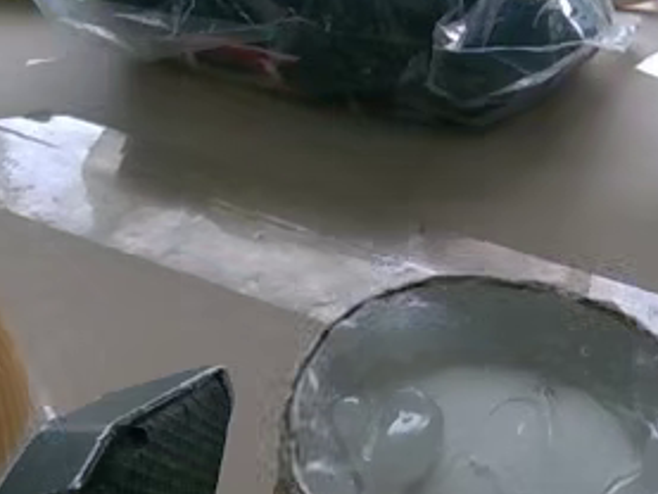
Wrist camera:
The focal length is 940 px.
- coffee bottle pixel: can't see any coffee bottle
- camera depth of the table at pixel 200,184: 317 mm
